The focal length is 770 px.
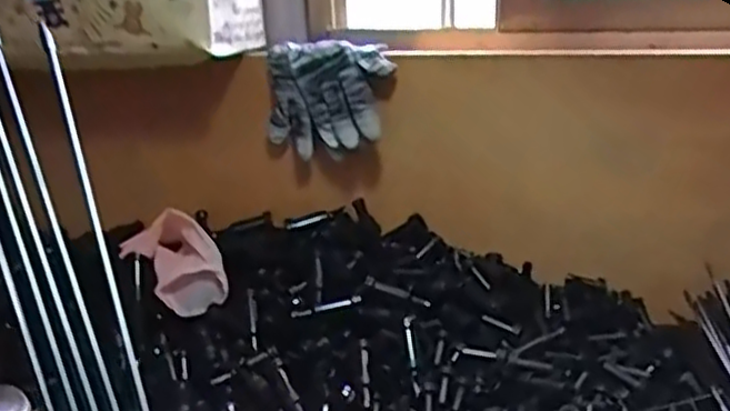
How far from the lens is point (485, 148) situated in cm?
76.4

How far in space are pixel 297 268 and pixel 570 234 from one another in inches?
11.18

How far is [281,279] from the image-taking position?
0.782 metres

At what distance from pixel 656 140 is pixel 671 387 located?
0.839ft

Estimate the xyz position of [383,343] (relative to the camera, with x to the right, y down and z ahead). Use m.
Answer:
(0.017, 0.122, 0.679)

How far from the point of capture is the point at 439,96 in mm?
750

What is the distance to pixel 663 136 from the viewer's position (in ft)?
2.533

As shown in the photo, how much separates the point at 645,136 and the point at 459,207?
0.649 feet

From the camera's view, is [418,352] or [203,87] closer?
[418,352]

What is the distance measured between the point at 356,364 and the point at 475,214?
209 mm

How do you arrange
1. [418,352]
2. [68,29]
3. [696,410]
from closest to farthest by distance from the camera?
[696,410], [418,352], [68,29]

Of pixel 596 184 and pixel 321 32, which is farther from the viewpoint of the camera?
pixel 321 32

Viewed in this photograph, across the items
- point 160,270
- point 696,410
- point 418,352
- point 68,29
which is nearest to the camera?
point 696,410

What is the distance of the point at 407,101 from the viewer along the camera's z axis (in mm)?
759

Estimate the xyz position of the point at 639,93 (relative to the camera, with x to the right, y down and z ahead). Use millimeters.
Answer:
(270, -110, 758)

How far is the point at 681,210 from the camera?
2.594 ft

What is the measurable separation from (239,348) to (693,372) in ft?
1.348

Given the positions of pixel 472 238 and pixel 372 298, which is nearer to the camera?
pixel 372 298

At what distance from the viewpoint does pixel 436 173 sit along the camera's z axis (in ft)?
2.564

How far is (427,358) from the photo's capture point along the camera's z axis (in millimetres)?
681

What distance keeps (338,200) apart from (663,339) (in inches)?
13.68

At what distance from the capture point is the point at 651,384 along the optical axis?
645 millimetres

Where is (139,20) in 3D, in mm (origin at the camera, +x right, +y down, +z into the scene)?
(-211, -173, 718)
